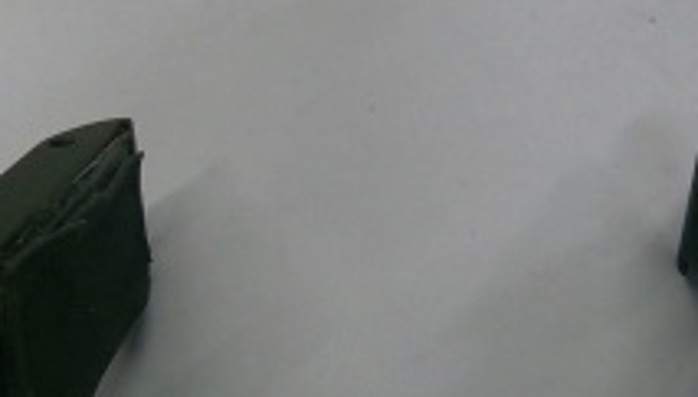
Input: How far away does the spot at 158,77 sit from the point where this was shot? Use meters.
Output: Approximately 0.118 meters.
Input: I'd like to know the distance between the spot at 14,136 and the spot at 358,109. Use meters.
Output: roughly 0.055 meters
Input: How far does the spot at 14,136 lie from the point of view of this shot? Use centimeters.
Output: I'd say 11.4 centimeters.
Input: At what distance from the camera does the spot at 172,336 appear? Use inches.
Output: Somewhere near 4.0 inches.
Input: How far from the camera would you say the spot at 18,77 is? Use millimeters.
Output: The camera is 118 millimeters from the spot at 18,77.
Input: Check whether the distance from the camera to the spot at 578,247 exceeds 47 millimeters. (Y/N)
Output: Y
